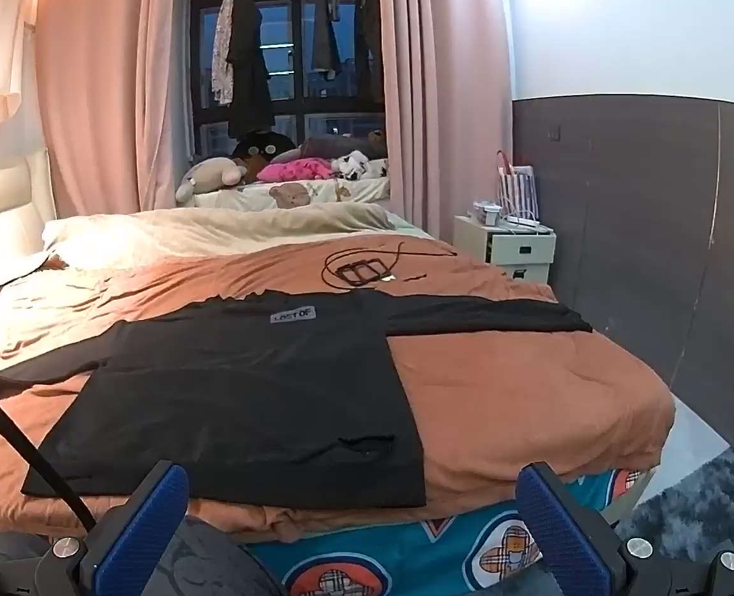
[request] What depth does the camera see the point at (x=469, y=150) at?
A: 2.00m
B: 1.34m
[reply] A: 2.00m
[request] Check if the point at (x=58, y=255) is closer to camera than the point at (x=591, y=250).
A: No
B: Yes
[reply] B: Yes
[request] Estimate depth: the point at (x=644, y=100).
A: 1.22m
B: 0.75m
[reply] A: 1.22m
